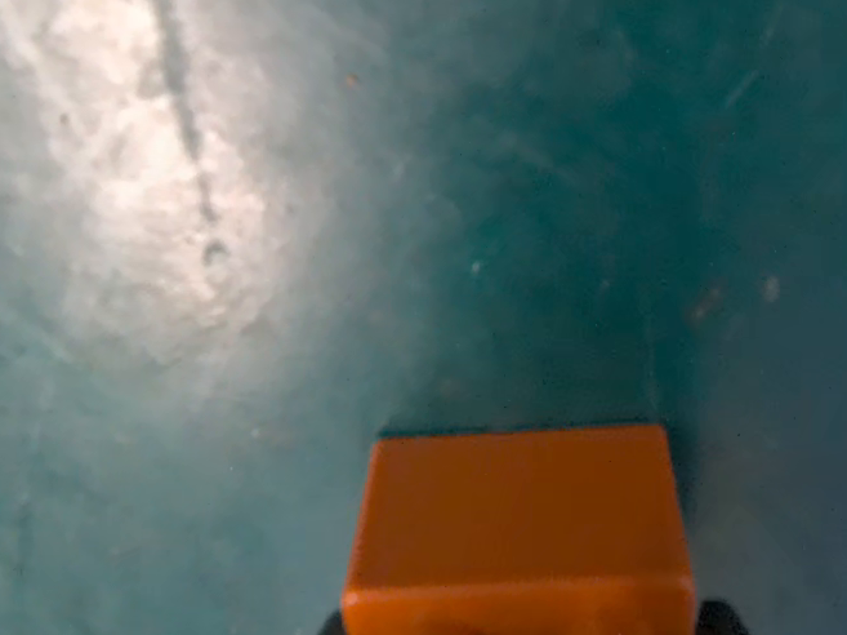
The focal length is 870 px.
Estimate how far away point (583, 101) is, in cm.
7.8
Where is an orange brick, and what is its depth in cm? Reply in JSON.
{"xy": [516, 603], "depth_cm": 7.9}
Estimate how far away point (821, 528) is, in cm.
9.9
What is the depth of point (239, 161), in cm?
8.0
